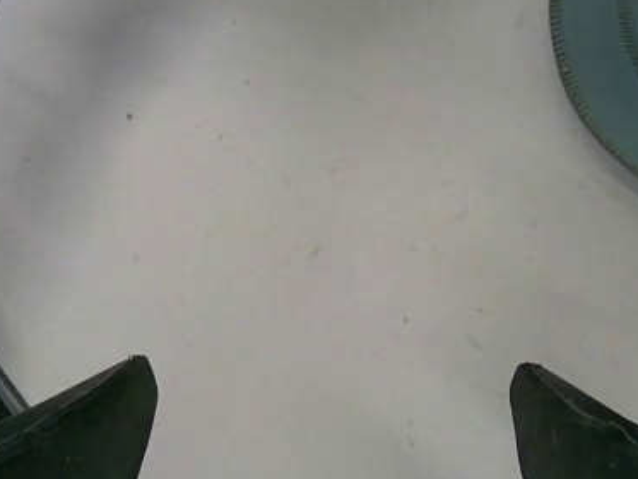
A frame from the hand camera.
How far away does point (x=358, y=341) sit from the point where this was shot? About 32.3 cm.
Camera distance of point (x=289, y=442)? That's 33.2 cm.
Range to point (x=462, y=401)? Depth: 28.5 cm.
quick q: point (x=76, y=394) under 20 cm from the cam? yes
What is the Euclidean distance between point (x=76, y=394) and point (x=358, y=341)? My estimate is 21.4 cm.
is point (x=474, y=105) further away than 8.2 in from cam yes
